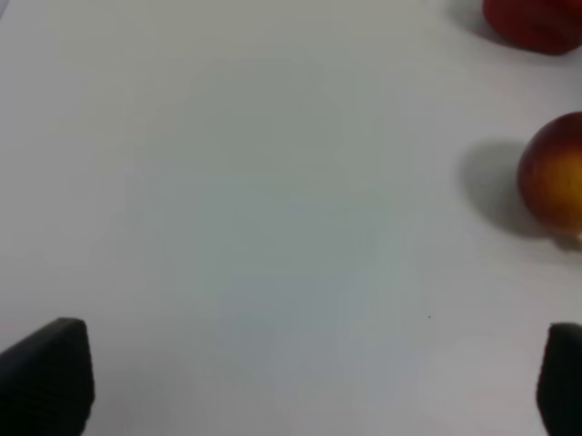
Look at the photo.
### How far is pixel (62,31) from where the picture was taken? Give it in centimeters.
49.4 centimeters

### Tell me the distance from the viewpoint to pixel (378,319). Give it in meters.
0.356 meters

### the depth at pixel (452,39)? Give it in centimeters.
49.7 centimeters

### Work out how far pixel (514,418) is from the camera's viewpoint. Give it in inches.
12.8 inches

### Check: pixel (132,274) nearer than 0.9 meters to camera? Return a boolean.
true

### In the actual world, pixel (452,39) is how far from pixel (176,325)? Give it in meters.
0.346 meters

